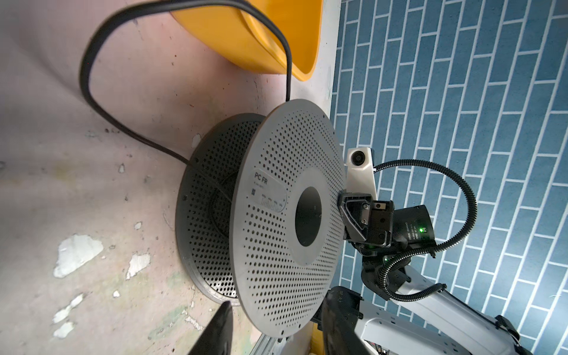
What is the distance between the camera and the yellow bin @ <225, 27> in millimetres? Digits only.
119

If I want the fingers aimed exactly at the yellow bin, how do I shift them without going forward in millimetres? Digits only. Use signs: + is right and down.
[-28, -118]

pointing line of jaws within 30 millimeters of the perforated flange @ <287, 223>
Yes

What distance separates the perforated flange @ <287, 223> from the camera in millimetres? Digits only.
171

